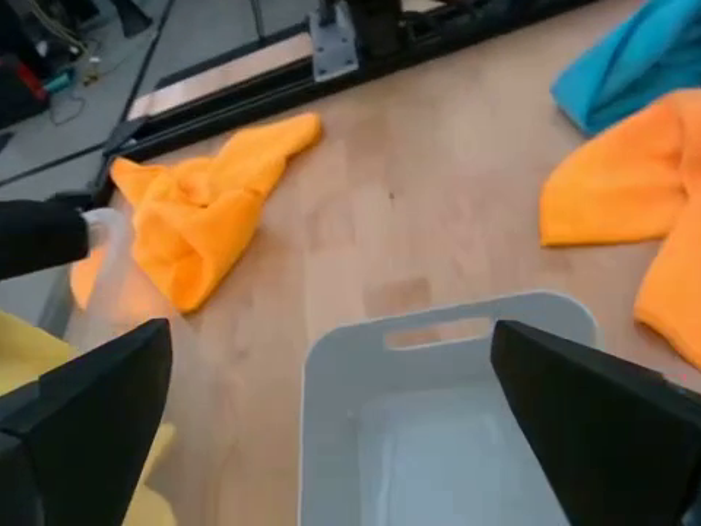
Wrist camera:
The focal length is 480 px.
Query: On which side should I place a label so it stays clear of the orange cloth @ <657, 181>, left or right?
Result: left
Query: To centre the orange cloth @ <657, 181> in the next shot, should the wrist yaw left or right?
Result: right
